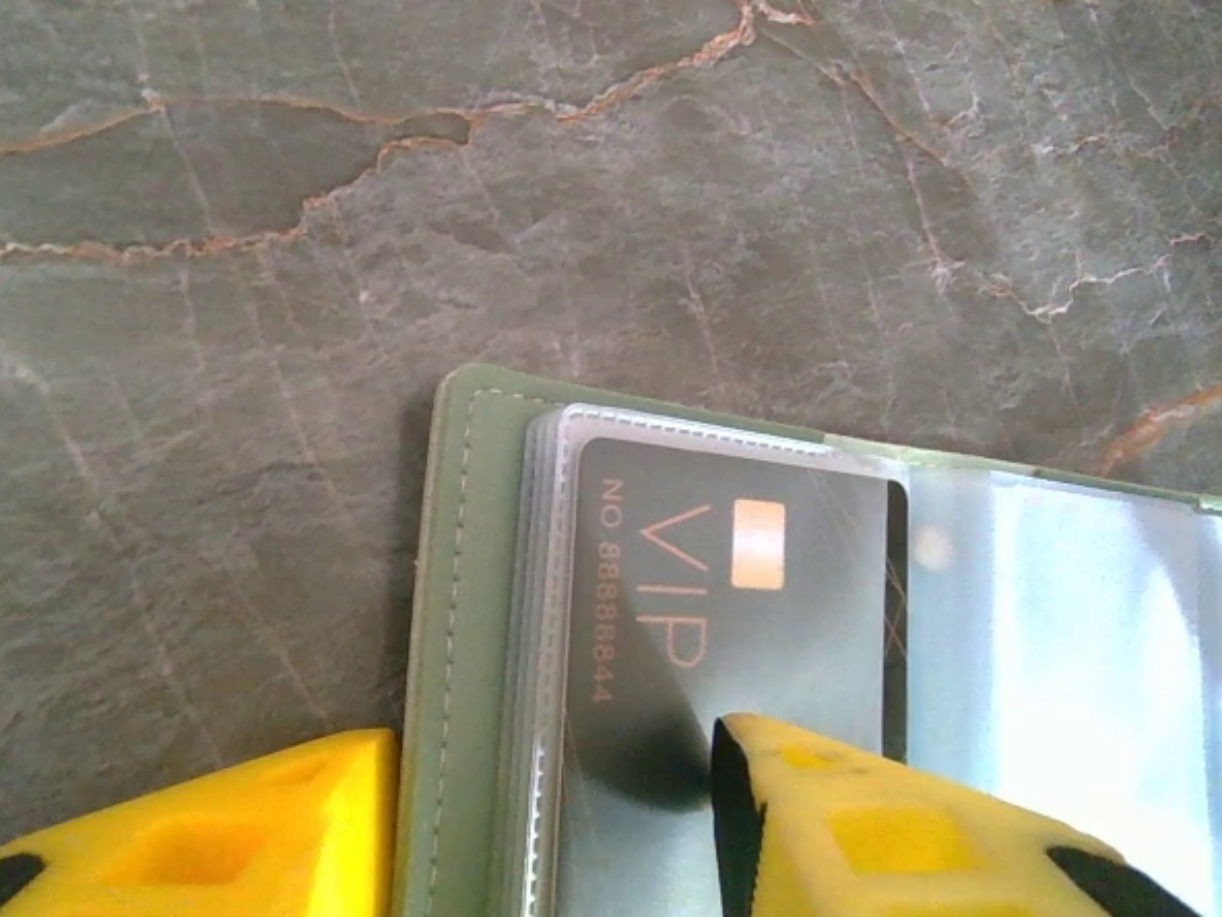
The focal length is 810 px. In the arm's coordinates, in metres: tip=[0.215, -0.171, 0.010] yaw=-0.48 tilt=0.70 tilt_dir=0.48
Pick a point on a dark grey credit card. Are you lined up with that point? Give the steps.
Dark grey credit card: at (729, 573)
Spot straight below the gripper: (561, 761)
Offset right in the image ≈ 0.020 m
Offset up in the image ≈ 0.022 m
Image right, in the arm's axes = (cos(yaw), sin(yaw)) = (cos(-0.48), sin(-0.48)) = (0.887, -0.462)
Image up, in the arm's axes = (-sin(yaw), cos(yaw)) = (0.462, 0.887)
Move = offset right · image right + offset up · image up = 0.020 · (0.887, -0.462) + 0.022 · (0.462, 0.887) = (0.028, 0.010) m
New position = tip + move = (0.215, -0.171) + (0.028, 0.010) = (0.243, -0.161) m
Length of the move = √(0.028² + 0.010²) = 0.030 m
Lined up (within 0.02 m)? 0.030 ≥ 0.02, so no
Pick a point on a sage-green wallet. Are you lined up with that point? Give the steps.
Sage-green wallet: at (967, 500)
Spot straight below the gripper: (561, 761)
Offset right in the image ≈ 0.064 m
Offset up in the image ≈ 0.031 m
Image right, in the arm's axes = (cos(yaw), sin(yaw)) = (cos(-0.48), sin(-0.48)) = (0.887, -0.462)
Image up, in the arm's axes = (-sin(yaw), cos(yaw)) = (0.462, 0.887)
Move = offset right · image right + offset up · image up = 0.064 · (0.887, -0.462) + 0.031 · (0.462, 0.887) = (0.071, -0.002) m
New position = tip + move = (0.215, -0.171) + (0.071, -0.002) = (0.286, -0.173) m
Length of the move = √(0.071² + (-0.002)²) = 0.071 m
Lined up (within 0.02 m)? 0.071 ≥ 0.02, so no
